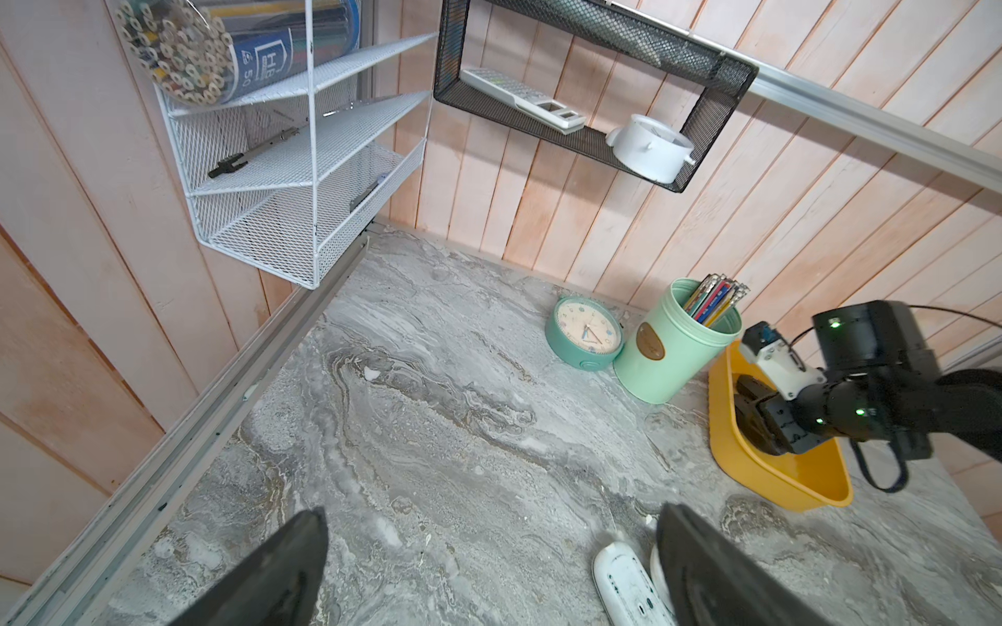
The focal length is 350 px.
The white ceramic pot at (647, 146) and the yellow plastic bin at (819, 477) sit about 48.5 cm from each other.
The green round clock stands 4.1 cm high.
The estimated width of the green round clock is 11.5 cm.
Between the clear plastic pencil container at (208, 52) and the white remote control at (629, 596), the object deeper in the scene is the white remote control.
